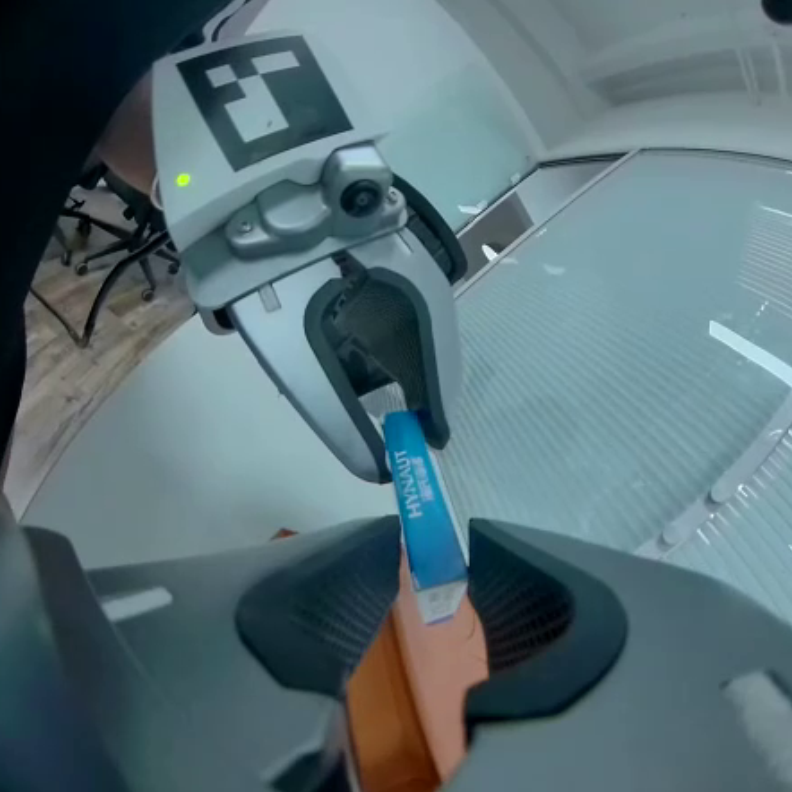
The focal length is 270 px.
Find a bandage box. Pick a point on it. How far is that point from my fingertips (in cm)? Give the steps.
Where the fingertips would meet: at (417, 518), depth ≈ 10.7 cm
Bandage box: at (425, 518), depth ≈ 10.7 cm
Forward = object depth − fingertip depth = 10.7 − 10.7 = 0.0 cm
Right of the fingertips ≈ 0.3 cm
Down from the fingertips ≈ 0.0 cm
Straight-line distance = √(forward² + right² + down²) = √(0.0² + 0.3² + 0.0²) = 0.3 cm
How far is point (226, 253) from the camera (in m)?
0.084
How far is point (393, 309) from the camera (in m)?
0.137
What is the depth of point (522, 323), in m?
0.820
